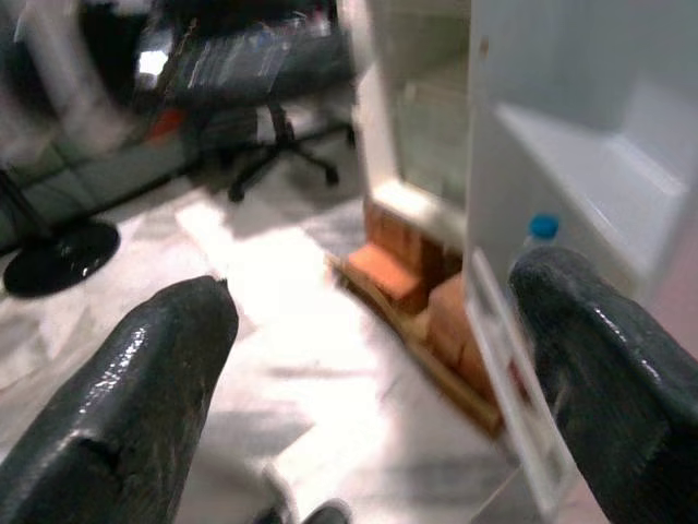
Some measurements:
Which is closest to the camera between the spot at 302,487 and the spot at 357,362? the spot at 302,487
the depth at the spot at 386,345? roughly 1.027 metres
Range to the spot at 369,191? roughly 1.026 metres
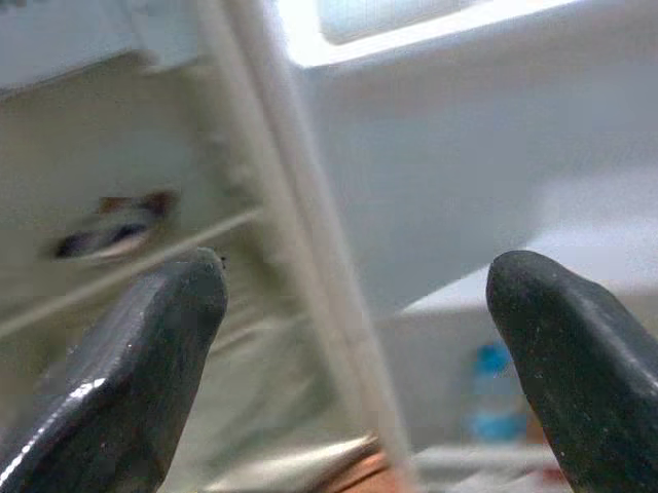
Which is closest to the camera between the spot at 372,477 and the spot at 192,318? the spot at 192,318
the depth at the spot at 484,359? roughly 0.459 metres
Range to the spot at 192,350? roughly 0.081 metres
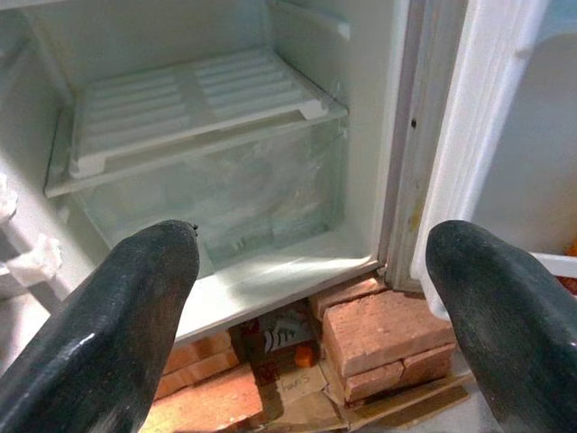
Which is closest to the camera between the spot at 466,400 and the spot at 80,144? the spot at 80,144
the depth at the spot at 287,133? roughly 0.487 metres
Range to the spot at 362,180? roughly 0.536 metres
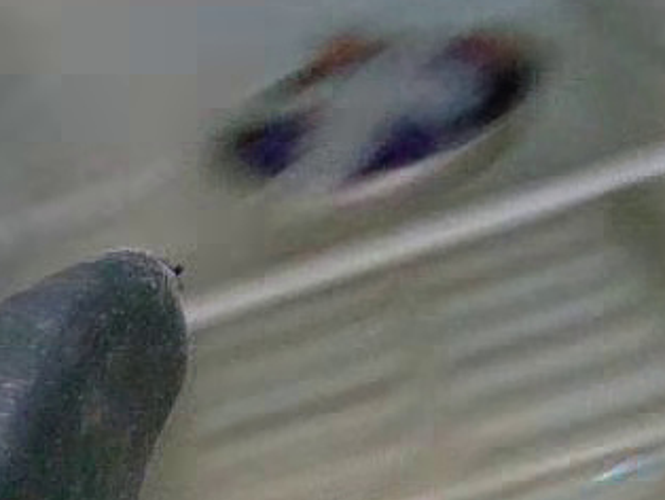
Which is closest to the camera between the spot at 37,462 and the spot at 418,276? the spot at 37,462
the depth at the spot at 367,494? roughly 0.483 metres
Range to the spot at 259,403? roughly 0.565 metres
